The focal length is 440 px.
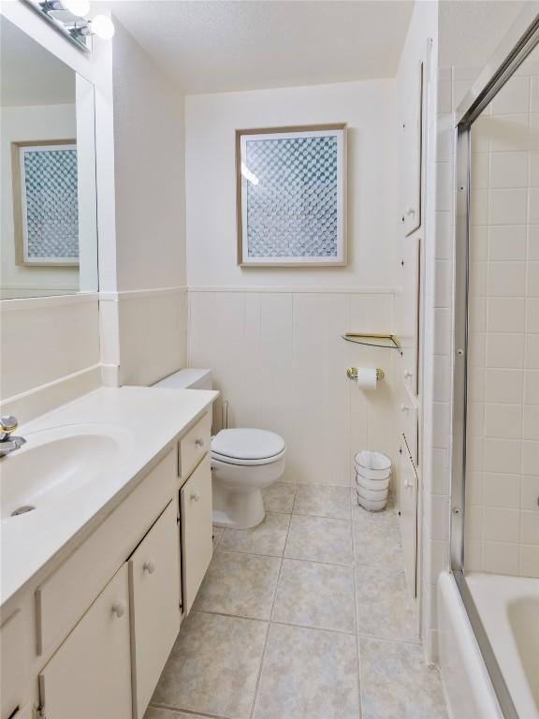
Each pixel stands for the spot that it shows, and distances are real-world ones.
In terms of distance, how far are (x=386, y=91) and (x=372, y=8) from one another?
26.0 inches

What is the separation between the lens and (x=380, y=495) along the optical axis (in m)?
2.41

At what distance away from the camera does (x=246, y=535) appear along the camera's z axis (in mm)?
2203

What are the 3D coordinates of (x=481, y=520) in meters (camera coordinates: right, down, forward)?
(0.68, 0.52, 1.43)

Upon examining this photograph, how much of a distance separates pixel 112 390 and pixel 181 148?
5.18 ft

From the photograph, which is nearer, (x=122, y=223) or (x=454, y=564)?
(x=454, y=564)

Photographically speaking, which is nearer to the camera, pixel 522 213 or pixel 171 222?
pixel 522 213

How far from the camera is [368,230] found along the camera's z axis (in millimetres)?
2510

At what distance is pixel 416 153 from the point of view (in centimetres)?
163

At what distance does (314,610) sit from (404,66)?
2.37m

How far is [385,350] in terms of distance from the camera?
2566mm

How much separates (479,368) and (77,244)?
1.52m

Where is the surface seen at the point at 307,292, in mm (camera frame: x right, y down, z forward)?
(223, -393, 2604)

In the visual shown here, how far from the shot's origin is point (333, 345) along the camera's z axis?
262cm

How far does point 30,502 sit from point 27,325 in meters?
0.59

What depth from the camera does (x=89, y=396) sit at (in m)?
1.73

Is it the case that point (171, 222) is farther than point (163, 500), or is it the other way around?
point (171, 222)

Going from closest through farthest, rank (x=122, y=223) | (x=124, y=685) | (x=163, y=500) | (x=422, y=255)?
(x=124, y=685)
(x=163, y=500)
(x=422, y=255)
(x=122, y=223)

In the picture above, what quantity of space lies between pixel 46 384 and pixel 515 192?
1.62m

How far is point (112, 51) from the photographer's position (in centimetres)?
179

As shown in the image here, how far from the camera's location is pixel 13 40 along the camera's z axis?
4.40 feet

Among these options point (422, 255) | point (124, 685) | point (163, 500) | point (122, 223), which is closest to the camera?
point (124, 685)

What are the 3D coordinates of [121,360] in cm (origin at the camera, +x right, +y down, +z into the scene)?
(-64, 1, 190)
